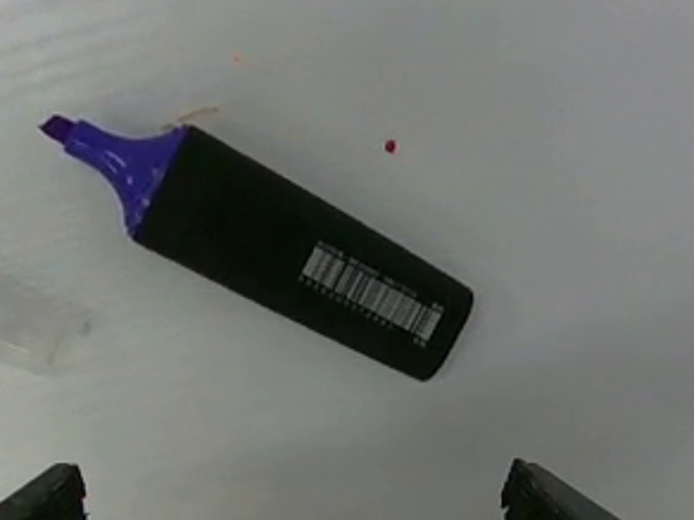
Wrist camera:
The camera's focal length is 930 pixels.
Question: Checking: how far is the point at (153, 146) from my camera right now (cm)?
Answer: 19.5 centimetres

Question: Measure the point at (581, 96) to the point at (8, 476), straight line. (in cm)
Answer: 15.7 centimetres

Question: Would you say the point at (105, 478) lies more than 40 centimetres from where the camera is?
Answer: no

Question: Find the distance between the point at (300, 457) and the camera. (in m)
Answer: 0.213 metres

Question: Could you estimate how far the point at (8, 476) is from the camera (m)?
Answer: 0.203 metres

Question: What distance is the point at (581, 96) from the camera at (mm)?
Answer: 222 millimetres

